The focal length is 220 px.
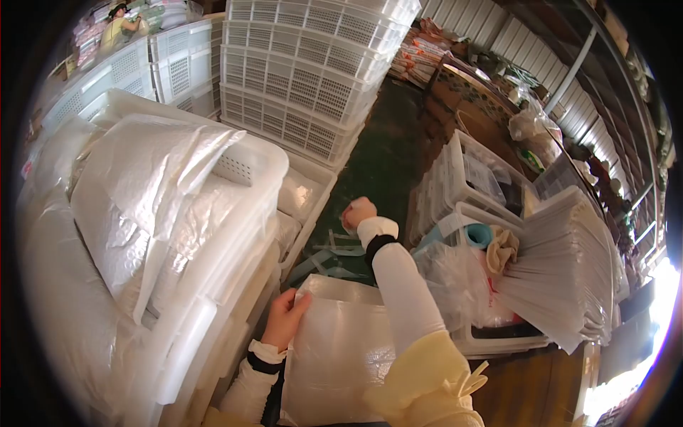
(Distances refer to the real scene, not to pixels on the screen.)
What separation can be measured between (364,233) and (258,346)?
27.4 cm

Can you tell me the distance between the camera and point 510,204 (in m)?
0.72

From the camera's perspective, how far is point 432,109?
1699mm

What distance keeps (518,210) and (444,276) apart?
1.976 ft

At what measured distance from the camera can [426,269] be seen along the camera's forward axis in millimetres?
427

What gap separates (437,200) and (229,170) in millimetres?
766

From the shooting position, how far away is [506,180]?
737 millimetres

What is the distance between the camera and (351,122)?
2.220ft

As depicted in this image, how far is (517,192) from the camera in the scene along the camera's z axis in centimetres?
73.1

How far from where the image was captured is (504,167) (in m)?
0.80

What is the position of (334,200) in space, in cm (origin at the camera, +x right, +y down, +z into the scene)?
(-8.4, -9.4, 118.5)

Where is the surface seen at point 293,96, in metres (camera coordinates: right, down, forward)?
(-0.189, -0.407, 0.638)

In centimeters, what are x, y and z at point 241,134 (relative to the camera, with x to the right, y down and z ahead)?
(-9.8, -7.5, 17.0)

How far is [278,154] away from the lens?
19.3cm

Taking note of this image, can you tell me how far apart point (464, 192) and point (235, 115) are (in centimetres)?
93.1

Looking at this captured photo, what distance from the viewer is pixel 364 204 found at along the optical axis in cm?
46.7
